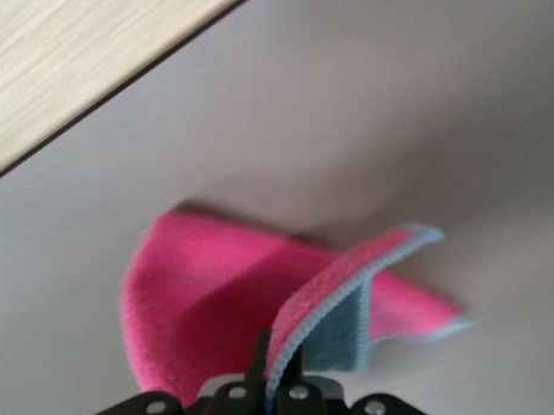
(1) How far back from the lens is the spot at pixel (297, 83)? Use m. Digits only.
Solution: 0.199
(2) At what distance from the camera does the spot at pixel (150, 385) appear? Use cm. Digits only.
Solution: 20.6
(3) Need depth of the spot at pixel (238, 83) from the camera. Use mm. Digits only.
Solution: 202
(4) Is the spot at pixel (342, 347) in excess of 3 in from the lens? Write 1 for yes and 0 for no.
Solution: 1
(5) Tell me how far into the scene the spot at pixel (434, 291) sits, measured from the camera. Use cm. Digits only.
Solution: 23.6
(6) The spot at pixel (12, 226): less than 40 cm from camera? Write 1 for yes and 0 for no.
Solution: 1
